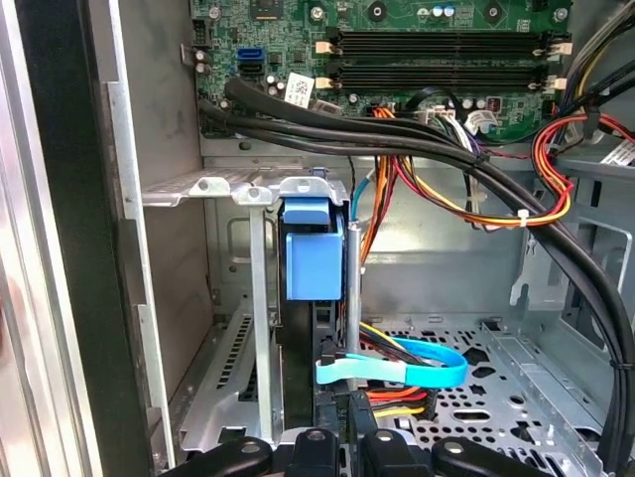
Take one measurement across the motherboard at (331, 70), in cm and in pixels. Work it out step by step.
Actual size ≈ 23.2 cm
Endpoints: (196, 70), (559, 70)
Size in the image = 559 − 196 = 363 px
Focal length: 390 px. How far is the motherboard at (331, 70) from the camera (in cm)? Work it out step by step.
Depth = focal length × actual size ÷ size in the image = 390 × 23.2 ÷ 363 = 24.9 cm
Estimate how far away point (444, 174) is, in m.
0.30
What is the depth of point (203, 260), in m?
0.29
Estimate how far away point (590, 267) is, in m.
0.20
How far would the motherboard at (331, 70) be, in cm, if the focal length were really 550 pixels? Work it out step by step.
Depth = focal length × actual size ÷ size in the image = 550 × 23.2 ÷ 363 = 35.2 cm
